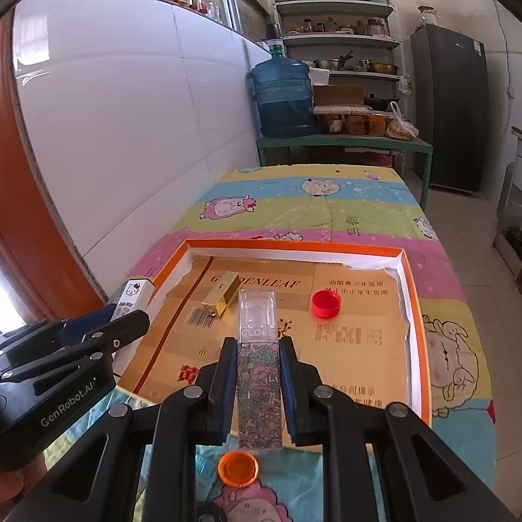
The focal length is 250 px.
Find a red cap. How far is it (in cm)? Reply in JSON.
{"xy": [325, 301], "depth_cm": 24.9}
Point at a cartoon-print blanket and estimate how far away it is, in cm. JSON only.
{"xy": [338, 203], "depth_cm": 43.3}
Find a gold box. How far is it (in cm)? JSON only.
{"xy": [218, 300], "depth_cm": 26.1}
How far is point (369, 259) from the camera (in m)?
0.28
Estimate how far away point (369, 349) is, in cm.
20.9
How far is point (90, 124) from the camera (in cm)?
25.0
